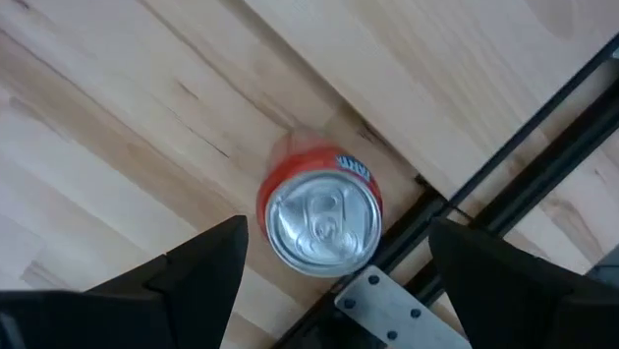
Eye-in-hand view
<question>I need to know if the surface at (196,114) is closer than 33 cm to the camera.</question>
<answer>Yep.</answer>
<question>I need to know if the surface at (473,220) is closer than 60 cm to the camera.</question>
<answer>Yep.</answer>
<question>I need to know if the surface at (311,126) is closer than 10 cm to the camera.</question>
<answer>Nope.</answer>
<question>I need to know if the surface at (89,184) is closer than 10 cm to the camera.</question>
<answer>Nope.</answer>
